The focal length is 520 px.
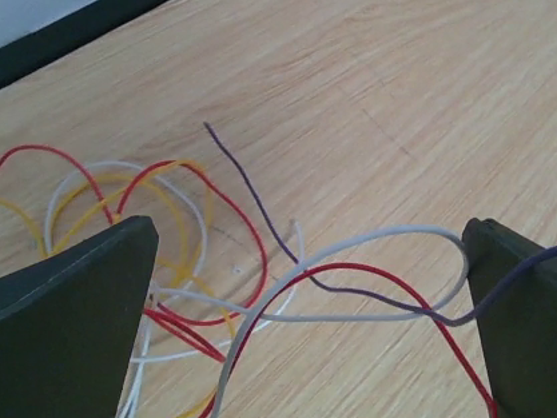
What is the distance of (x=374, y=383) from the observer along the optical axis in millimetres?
237

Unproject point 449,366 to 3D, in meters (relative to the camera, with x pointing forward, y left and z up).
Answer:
(0.243, -0.079, -0.073)

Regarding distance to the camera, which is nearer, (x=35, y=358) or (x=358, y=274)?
(x=35, y=358)

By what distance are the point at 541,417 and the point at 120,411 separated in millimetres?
174

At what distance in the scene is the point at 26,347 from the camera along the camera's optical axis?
0.088 metres

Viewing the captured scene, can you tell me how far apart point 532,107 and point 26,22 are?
30.2cm

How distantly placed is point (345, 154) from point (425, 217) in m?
0.053

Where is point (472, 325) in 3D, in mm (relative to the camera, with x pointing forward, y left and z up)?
(251, -93, -56)

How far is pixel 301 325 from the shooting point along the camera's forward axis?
243 mm

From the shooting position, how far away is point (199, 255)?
9.82 inches

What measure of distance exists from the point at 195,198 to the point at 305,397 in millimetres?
105

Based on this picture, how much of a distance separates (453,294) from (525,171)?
9.5cm

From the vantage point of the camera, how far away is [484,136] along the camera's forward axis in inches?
11.46

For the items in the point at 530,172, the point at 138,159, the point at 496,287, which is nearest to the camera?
the point at 496,287

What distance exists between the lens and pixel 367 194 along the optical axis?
0.887ft

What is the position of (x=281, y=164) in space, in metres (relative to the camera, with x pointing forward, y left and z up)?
(0.271, -0.001, 0.023)

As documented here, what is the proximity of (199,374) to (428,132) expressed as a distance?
173 mm

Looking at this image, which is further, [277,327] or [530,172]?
[530,172]

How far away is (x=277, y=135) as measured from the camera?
0.908ft

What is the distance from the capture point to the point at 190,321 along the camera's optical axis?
239 millimetres

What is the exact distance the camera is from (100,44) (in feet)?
0.934

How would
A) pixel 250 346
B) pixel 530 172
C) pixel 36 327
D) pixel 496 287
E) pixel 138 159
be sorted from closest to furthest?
pixel 36 327 < pixel 496 287 < pixel 250 346 < pixel 138 159 < pixel 530 172

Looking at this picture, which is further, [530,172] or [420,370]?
[530,172]
